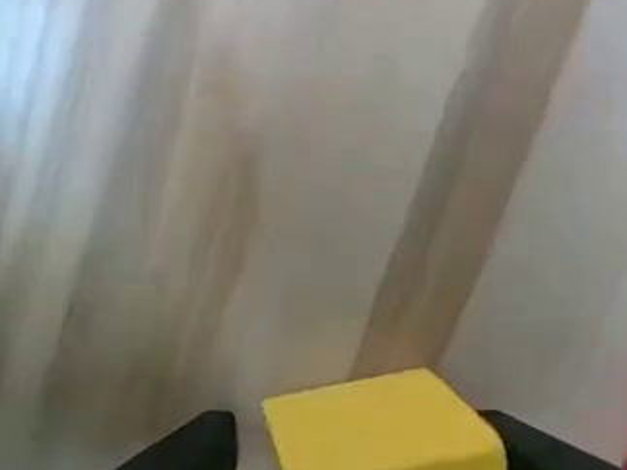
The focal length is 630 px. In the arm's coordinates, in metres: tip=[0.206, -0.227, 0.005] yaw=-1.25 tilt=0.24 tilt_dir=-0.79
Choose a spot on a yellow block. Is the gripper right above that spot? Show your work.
Yellow block: pixel (389, 451)
Going straight down, the gripper lands at: (343, 440)
Gap right in the image ≈ -0.002 m
Gap up in the image ≈ 0.010 m
Image right, in the arm's axes = (cos(yaw), sin(yaw)) = (cos(-1.25), sin(-1.25)) = (0.315, -0.949)
Image up, in the arm's axes = (-sin(yaw), cos(yaw)) = (0.949, 0.315)
Move = gap right · image right + gap up · image up = -0.002 · (0.315, -0.949) + 0.010 · (0.949, 0.315) = (0.009, 0.005) m
Goal = tip + move = (0.206, -0.227) + (0.009, 0.005) = (0.215, -0.222) m
Length of the move = √(0.009² + 0.005²) = 0.010 m
Lined up (within 0.02 m)? 0.010 < 0.02, so yes
